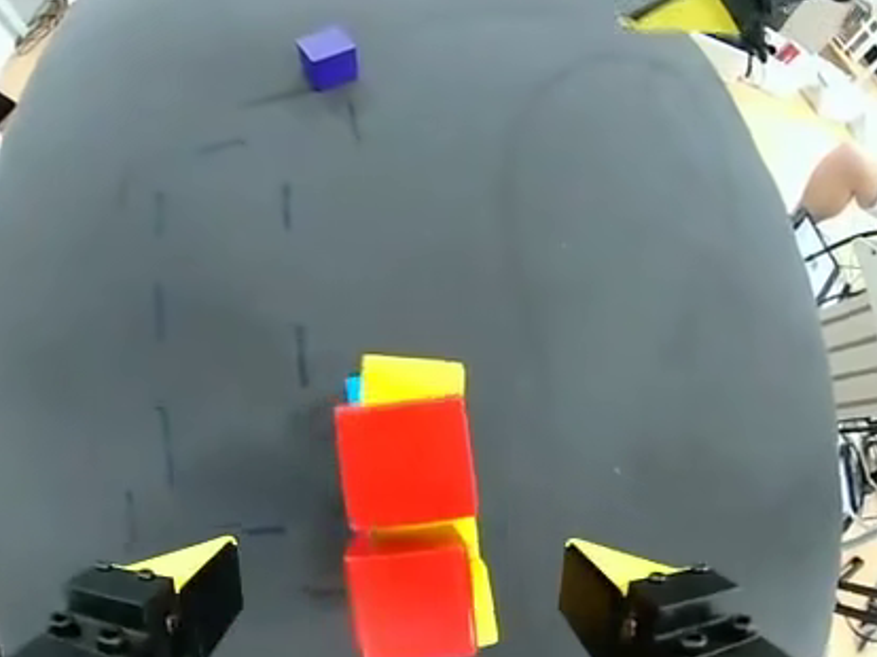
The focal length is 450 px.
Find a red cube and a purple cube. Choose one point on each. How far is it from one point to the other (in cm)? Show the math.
Red cube: at (407, 473), depth ≈ 10.3 cm
Purple cube: at (327, 54), depth ≈ 22.2 cm
Offset in the image plane ≈ 23.1 cm
Depth offset = 22.2 - 10.3 = 11.9 cm
Distance = sqrt(offset in the image plane^2 + depth offset^2) = sqrt(23.1^2 + 11.9^2) = 26.0 cm
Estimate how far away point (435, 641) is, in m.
0.098
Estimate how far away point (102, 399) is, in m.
0.224
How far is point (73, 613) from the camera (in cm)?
6.0
